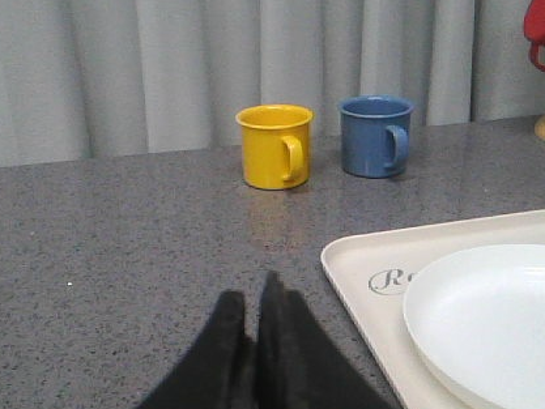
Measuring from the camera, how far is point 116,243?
0.548m

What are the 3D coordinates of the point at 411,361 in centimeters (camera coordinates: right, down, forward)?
(8.3, 9.4, 38.8)

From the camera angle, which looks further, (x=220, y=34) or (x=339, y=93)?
(x=339, y=93)

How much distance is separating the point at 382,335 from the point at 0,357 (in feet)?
0.795

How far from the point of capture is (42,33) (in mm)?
681

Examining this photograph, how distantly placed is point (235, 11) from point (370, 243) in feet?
1.158

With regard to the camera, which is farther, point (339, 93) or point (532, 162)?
point (339, 93)

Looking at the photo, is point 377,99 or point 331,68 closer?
point 377,99

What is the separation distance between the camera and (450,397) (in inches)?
14.07

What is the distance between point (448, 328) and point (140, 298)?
0.704ft

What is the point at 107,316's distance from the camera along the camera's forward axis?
1.455 feet

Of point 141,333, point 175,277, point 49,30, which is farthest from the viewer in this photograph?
point 49,30

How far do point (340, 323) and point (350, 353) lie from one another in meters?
0.033

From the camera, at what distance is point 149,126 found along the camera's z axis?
751mm

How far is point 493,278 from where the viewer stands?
1.495ft

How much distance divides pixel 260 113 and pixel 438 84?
0.261 m

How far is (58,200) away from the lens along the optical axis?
0.640 metres

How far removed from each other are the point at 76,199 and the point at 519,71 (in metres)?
0.562

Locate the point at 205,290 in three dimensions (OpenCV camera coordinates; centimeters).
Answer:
(-4.9, 6.3, 47.2)

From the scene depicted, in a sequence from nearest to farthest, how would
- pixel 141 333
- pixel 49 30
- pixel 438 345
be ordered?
1. pixel 438 345
2. pixel 141 333
3. pixel 49 30

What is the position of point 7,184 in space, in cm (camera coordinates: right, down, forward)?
(-28.2, -2.1, 68.1)

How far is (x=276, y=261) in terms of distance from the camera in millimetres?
507

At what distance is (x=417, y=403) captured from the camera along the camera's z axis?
0.356 m
